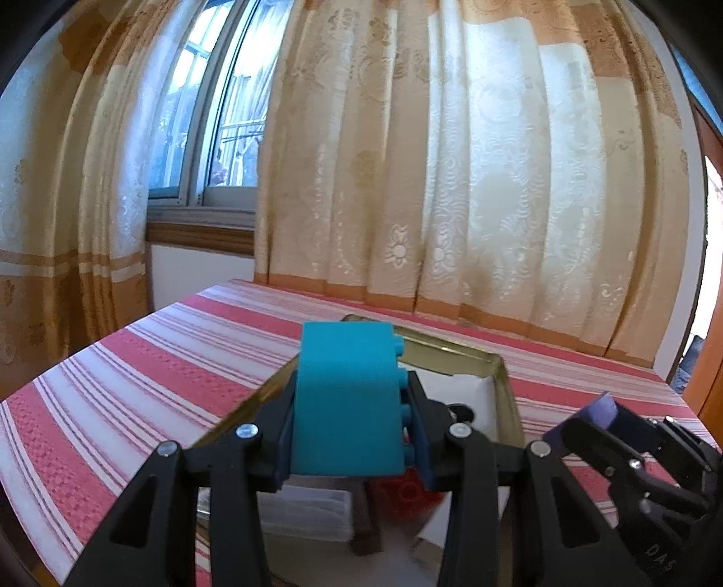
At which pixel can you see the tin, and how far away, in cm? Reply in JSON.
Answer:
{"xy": [509, 402], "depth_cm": 21.6}

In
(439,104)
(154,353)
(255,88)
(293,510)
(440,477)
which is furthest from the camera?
(255,88)

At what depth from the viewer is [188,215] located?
662 millimetres

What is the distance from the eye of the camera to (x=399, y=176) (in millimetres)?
436

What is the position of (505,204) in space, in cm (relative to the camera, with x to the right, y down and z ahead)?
(27.9, -19.2, 42.5)

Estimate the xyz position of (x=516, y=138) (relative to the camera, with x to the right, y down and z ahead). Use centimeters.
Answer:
(30.2, -31.7, 37.4)

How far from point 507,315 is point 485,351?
0.248 meters

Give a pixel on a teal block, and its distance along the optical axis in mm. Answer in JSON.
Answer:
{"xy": [348, 402], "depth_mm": 94}

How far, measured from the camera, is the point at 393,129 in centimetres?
40.3

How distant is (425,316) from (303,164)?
37.3 centimetres

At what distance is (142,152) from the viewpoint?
0.500m

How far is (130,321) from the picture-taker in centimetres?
63.1

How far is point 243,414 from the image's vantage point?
16.3cm

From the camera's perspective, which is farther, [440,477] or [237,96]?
[237,96]

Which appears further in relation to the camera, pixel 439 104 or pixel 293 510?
pixel 439 104

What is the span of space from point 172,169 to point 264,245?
516 millimetres

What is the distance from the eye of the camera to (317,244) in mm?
515

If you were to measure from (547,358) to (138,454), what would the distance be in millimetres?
602

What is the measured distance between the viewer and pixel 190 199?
673mm
